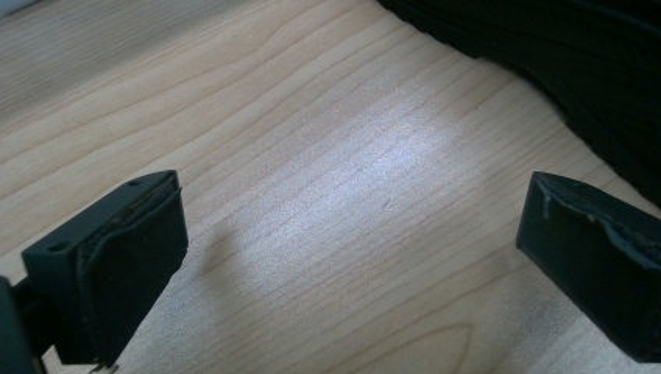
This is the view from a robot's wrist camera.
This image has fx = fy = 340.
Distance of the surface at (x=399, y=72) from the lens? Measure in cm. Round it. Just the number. 13
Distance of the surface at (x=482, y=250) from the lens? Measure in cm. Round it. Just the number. 10
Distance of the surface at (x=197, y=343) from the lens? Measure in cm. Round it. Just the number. 10
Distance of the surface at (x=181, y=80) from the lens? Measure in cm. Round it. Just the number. 13
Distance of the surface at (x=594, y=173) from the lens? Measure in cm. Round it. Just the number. 11
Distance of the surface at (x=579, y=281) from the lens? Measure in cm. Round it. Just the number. 7
